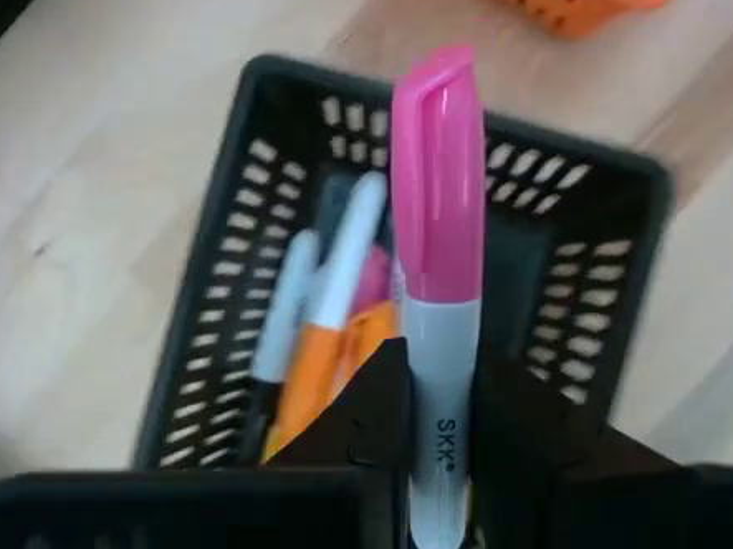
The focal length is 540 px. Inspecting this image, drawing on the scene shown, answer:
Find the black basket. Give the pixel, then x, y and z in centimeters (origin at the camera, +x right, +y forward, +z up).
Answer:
(609, 283), at (6.5, 14.1, -0.2)

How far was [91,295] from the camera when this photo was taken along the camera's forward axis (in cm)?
20.0

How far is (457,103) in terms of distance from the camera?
7.5 cm

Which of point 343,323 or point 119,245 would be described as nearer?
point 343,323

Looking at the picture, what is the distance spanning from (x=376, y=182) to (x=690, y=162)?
0.363ft

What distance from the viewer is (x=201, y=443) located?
6.59 inches

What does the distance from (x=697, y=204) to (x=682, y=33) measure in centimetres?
6.0

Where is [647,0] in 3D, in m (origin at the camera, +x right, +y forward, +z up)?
(0.070, 0.129, 0.068)

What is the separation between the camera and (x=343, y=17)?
0.633 feet

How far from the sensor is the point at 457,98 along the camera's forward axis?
0.246 ft

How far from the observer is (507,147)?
0.147 m

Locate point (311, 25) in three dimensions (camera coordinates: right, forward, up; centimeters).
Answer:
(-2.0, 19.4, 9.0)

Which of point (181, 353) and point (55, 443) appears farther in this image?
point (55, 443)

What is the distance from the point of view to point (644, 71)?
183 millimetres

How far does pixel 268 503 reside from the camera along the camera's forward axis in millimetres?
36

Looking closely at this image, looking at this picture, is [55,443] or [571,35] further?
[55,443]

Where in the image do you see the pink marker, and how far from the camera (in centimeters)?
(437,283), 8.0 centimeters

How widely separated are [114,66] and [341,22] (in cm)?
8.6

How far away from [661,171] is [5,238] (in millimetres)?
221
